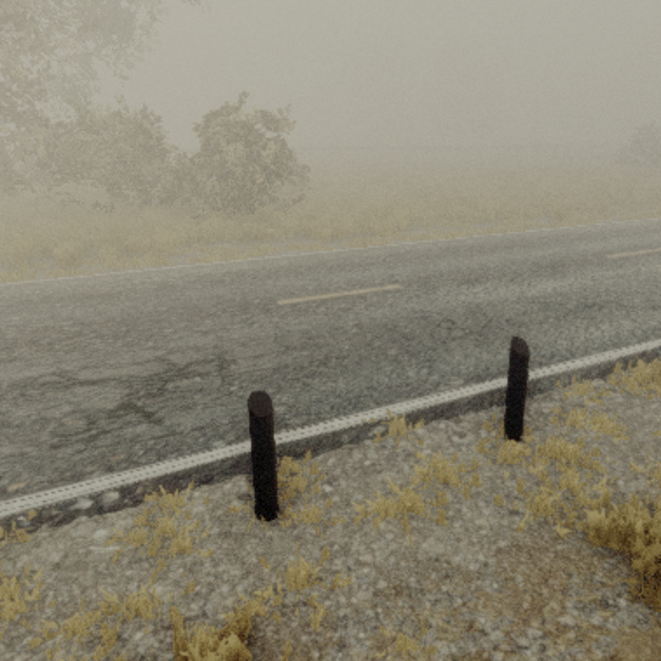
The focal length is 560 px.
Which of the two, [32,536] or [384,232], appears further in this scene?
[384,232]

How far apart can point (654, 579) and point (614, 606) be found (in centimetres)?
32

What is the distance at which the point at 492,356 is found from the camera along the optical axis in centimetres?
706

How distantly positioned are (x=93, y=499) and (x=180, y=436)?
0.94 metres

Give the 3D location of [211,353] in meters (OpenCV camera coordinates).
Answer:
(-1.45, 0.25, 7.26)

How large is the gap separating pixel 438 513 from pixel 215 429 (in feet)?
7.71

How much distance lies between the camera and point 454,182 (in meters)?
26.4

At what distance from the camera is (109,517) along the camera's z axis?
4.79 metres

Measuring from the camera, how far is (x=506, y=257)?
11.7m

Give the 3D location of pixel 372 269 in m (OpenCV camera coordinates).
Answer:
(0.87, -1.24, 10.95)

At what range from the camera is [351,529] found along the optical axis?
14.9ft

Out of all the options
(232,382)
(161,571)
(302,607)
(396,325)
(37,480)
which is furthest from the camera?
(396,325)

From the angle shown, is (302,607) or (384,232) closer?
(302,607)

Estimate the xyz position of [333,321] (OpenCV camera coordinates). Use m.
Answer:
(0.09, -0.16, 8.20)

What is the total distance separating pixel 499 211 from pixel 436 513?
15.1 meters

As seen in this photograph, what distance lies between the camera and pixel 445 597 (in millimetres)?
3880

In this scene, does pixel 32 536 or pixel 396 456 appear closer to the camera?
pixel 32 536

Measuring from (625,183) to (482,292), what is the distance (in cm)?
1811

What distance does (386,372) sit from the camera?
671 centimetres

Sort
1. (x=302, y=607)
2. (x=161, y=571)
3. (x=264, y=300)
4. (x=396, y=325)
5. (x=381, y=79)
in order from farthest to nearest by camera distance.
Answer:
1. (x=381, y=79)
2. (x=264, y=300)
3. (x=396, y=325)
4. (x=161, y=571)
5. (x=302, y=607)

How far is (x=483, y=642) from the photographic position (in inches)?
139

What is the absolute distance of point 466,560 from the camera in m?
4.17

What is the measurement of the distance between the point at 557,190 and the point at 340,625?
2237cm
